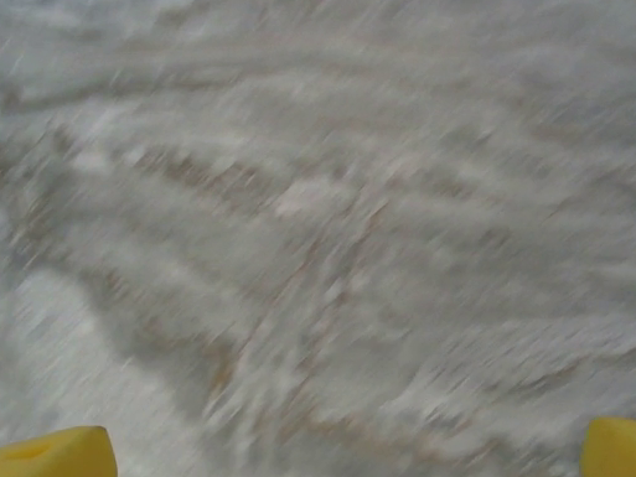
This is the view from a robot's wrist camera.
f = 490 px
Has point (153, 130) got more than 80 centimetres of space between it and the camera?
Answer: No.
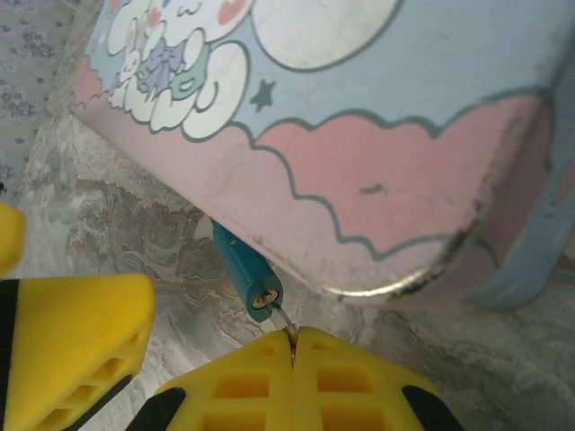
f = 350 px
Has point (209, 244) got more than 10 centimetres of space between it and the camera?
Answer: Yes.
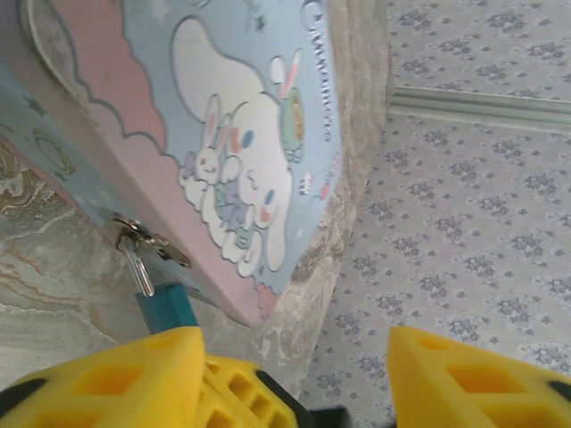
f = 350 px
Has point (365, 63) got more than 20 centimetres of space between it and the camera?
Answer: Yes.
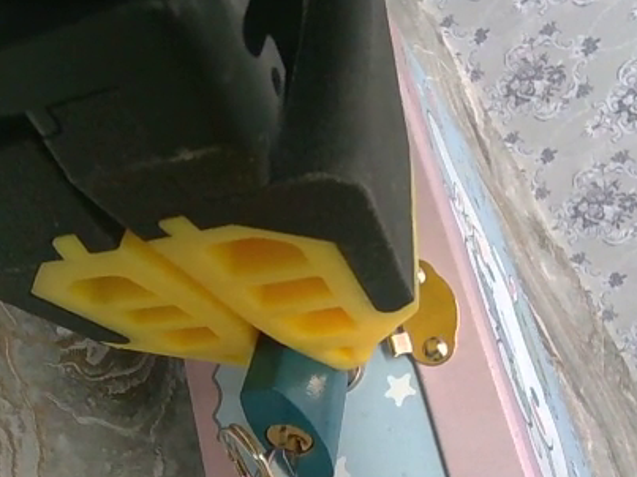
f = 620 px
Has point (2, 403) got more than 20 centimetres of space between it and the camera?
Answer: No.
